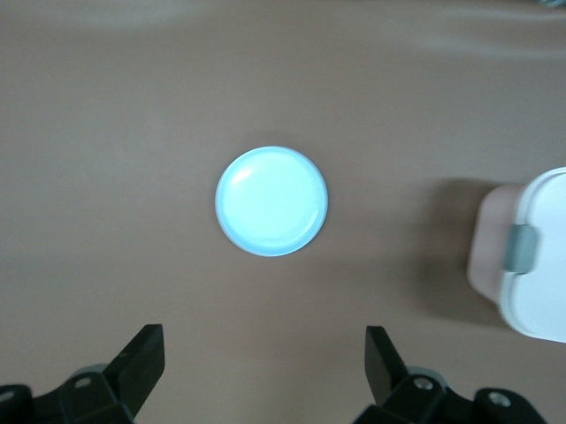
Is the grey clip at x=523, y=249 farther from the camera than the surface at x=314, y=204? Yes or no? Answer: no
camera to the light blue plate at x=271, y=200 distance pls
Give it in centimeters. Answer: 59 cm
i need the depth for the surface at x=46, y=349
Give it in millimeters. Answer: 613 mm
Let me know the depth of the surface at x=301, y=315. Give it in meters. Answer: 0.61 m
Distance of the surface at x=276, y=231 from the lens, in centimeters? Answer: 60 cm
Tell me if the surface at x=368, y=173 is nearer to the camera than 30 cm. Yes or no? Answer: no
